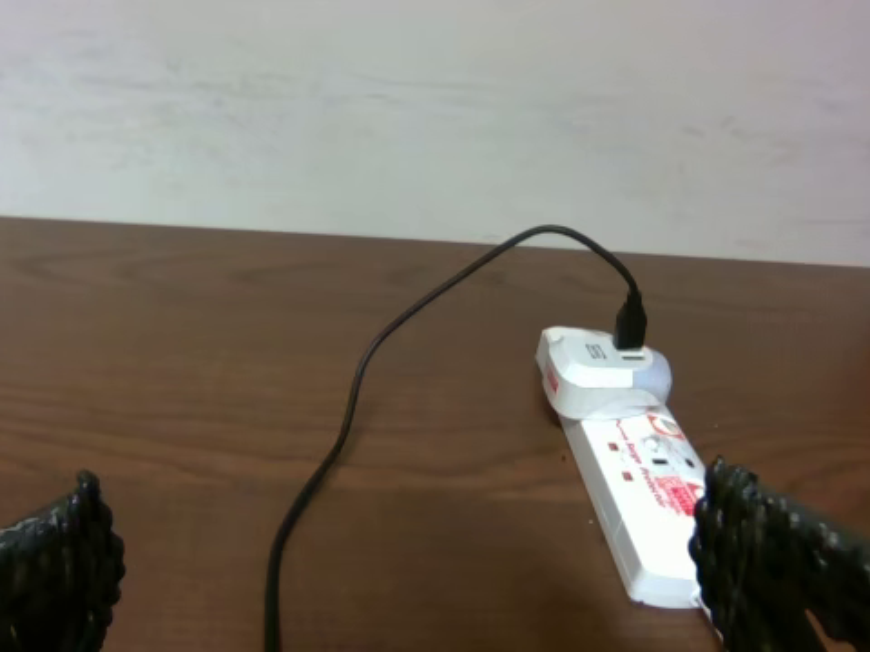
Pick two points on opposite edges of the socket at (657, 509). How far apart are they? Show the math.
Actual size ≈ 10.0 cm
Edge pixels: (622, 419), (695, 606)
Size in pixels = √((695 - 622)² + (606 - 419)²) = 201 px
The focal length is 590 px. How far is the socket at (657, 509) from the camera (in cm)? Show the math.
Distance = focal length · actual size / size in pixels = 590 · 10.0 / 201 = 29.4 cm
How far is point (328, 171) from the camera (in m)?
0.587
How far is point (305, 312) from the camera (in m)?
0.476
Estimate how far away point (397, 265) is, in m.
0.560
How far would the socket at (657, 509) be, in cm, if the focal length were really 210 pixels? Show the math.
Distance = focal length · actual size / size in pixels = 210 · 10.0 / 201 = 10.4 cm
